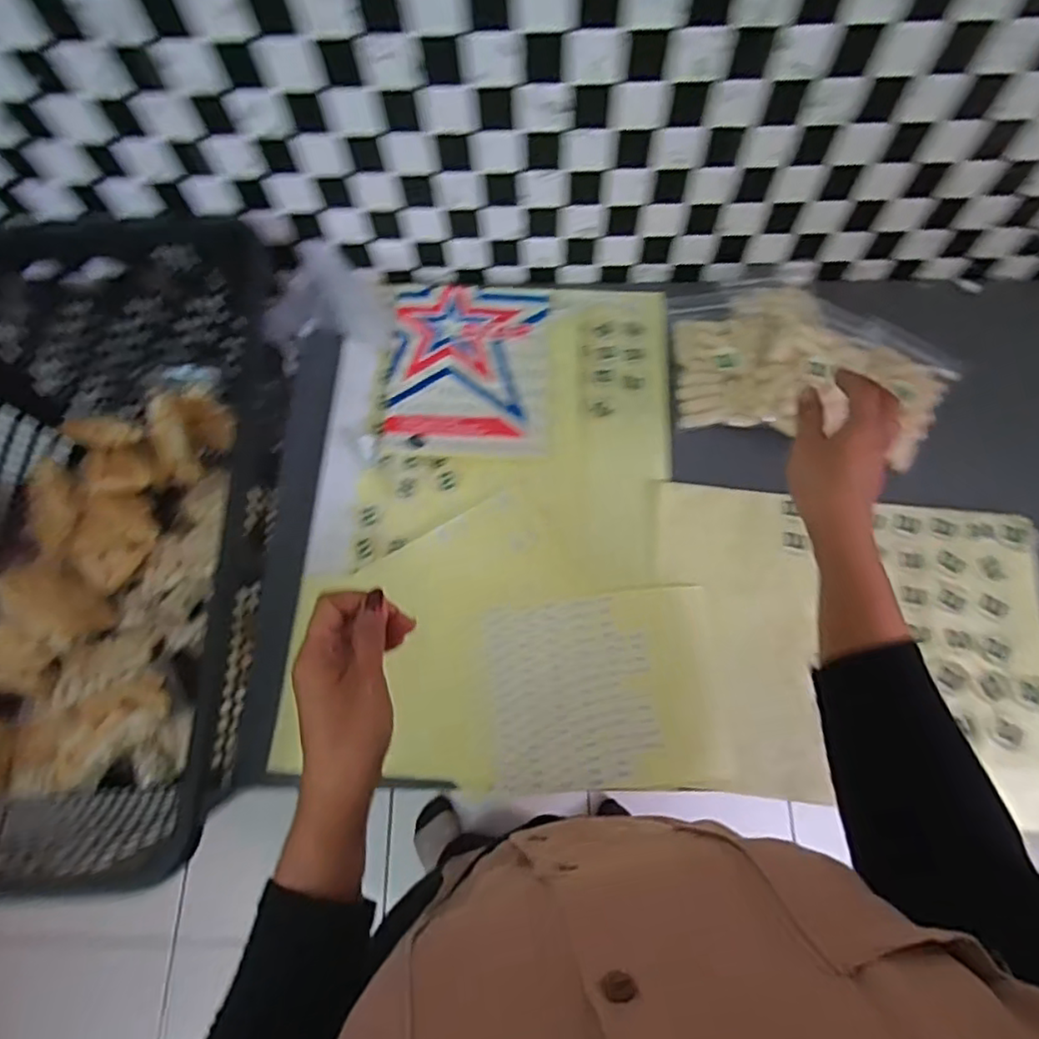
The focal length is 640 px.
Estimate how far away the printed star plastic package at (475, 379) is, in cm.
63.9
